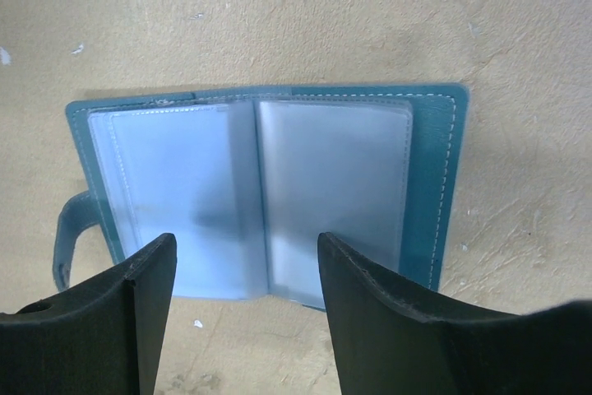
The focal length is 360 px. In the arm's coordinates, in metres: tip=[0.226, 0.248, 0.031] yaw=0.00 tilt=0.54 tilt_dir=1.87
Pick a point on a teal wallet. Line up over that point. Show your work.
Teal wallet: pixel (244, 169)
Spot straight below the gripper: (252, 224)
Error right in the image ~ -0.003 m
Error up in the image ~ 0.026 m
Image right, in the arm's axes = (cos(yaw), sin(yaw)) = (cos(0.00), sin(0.00)) = (1.000, 0.000)
Image up, in the arm's axes = (-sin(yaw), cos(yaw)) = (0.000, 1.000)
Move = error right * image right + error up * image up = -0.003 * (1.000, 0.000) + 0.026 * (0.000, 1.000) = (-0.003, 0.026) m
Target = tip + move = (0.226, 0.248) + (-0.003, 0.026) = (0.223, 0.274) m
Length of the move = sqrt((-0.003)**2 + 0.026**2) = 0.026 m
Lined up before moving (within 0.02 m)? 0.026 >= 0.02, so no
